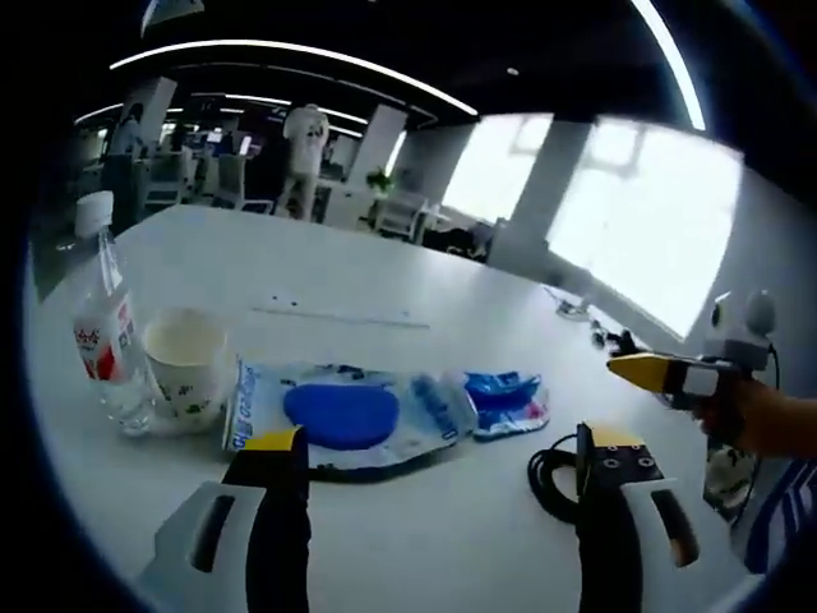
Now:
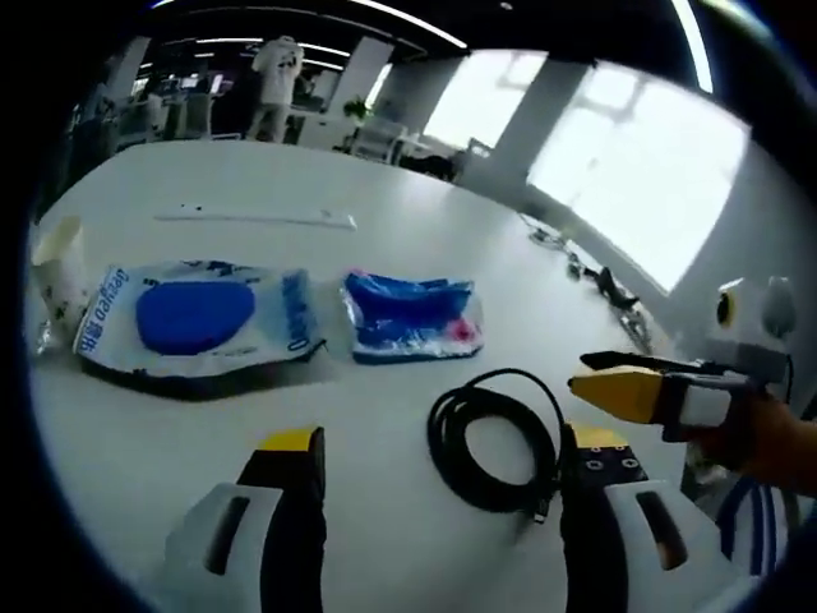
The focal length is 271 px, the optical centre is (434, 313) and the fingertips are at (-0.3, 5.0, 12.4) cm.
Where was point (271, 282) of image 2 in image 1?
[402, 386]
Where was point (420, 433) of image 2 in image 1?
[525, 484]
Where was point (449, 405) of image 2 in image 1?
[539, 461]
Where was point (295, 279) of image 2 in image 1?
[422, 382]
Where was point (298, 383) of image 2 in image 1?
[446, 461]
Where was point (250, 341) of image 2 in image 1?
[411, 435]
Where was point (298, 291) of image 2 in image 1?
[431, 393]
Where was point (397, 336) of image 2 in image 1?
[498, 420]
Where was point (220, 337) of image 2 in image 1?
[385, 434]
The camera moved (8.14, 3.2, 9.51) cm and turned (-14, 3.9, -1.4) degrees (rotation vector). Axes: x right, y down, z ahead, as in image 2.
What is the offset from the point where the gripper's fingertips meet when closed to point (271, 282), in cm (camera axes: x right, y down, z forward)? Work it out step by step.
Same point in image 1: (402, 386)
Lens distortion: too large to triangulate
Depth by eye ≈ 19.9 cm
Right of the camera ≈ -13.9 cm
Down from the camera ≈ -2.6 cm
Offset = (right, down, depth) − fingertips = (-13.9, -2.6, 19.9) − (-0.3, 5.0, 12.4) = (-13.6, -7.6, 7.5) cm
Would the fingertips close on that exact spot? no
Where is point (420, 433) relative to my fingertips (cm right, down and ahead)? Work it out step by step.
Same point in image 1: (525, 484)
Lens distortion: too large to triangulate
Depth by eye ≈ 17.0 cm
Right of the camera ≈ -0.9 cm
Down from the camera ≈ 8.1 cm
Offset = (right, down, depth) − fingertips = (-0.9, 8.1, 17.0) − (-0.3, 5.0, 12.4) = (-0.6, 3.1, 4.6) cm
Would the fingertips close on that exact spot? no
